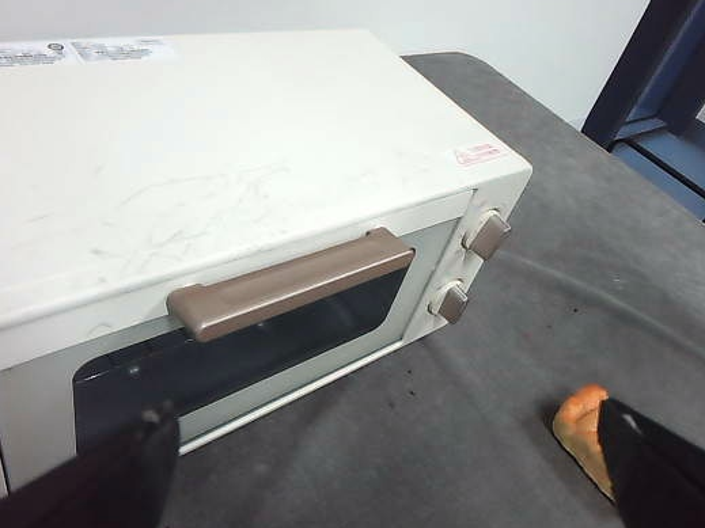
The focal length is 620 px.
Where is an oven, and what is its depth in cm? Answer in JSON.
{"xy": [218, 178], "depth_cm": 32.6}
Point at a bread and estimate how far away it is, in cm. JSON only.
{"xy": [582, 428], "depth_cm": 51.9}
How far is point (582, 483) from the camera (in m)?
0.513
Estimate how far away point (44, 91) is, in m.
0.335
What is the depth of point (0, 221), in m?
0.262
